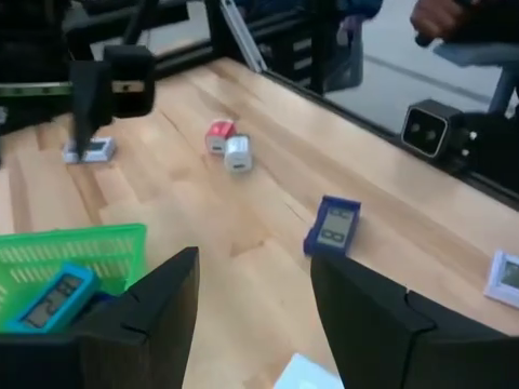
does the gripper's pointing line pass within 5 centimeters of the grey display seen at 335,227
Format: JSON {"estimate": false}
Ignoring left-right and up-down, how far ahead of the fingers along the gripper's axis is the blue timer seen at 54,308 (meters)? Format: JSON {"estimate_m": 0.113}
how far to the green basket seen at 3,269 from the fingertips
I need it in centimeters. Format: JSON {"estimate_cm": 27.0}
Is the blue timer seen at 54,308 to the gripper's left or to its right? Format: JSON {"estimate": "left"}
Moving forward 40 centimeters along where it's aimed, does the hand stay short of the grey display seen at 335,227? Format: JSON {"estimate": false}
